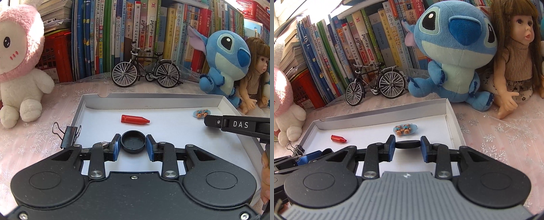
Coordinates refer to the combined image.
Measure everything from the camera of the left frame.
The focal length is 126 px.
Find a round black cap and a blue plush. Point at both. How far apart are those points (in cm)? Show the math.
Round black cap: at (133, 141), depth ≈ 16.6 cm
Blue plush: at (224, 62), depth ≈ 21.7 cm
Gap in the image plane ≈ 25.0 cm
Depth gap = 21.7 - 16.6 = 5.1 cm
Total distance = √(gap in the image plane² + depth gap²) = √(25.0² + 5.1²) = 25.5 cm
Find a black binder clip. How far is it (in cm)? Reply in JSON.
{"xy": [70, 136], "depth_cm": 13.5}
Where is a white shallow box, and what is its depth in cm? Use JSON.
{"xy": [94, 108], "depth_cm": 22.0}
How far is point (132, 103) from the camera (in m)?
0.223
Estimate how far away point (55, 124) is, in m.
0.187
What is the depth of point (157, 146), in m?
0.105
